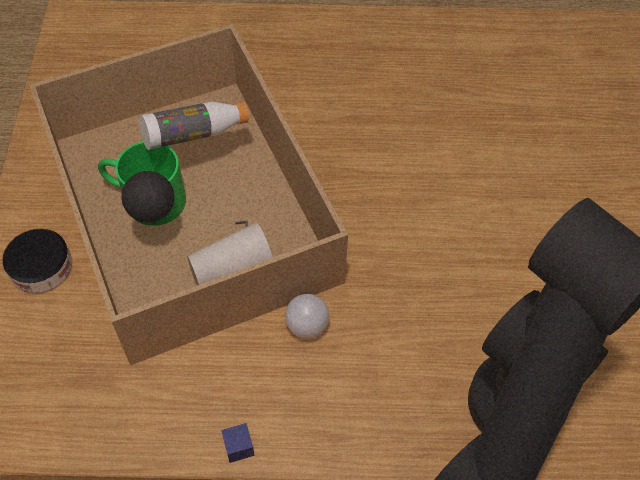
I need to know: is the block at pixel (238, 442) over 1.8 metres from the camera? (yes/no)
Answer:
No.
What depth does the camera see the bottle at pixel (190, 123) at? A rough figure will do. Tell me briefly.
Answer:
The depth of the bottle at pixel (190, 123) is 1.15 metres.
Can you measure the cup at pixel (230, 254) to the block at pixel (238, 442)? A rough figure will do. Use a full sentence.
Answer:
Between the cup at pixel (230, 254) and the block at pixel (238, 442), the distance is 0.24 metres.
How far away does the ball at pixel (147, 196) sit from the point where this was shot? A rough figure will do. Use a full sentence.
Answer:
The ball at pixel (147, 196) lies at roughly 1.06 metres from the camera.
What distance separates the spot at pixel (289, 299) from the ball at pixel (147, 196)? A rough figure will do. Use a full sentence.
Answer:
The direct distance between the spot at pixel (289, 299) and the ball at pixel (147, 196) works out to 0.23 metres.
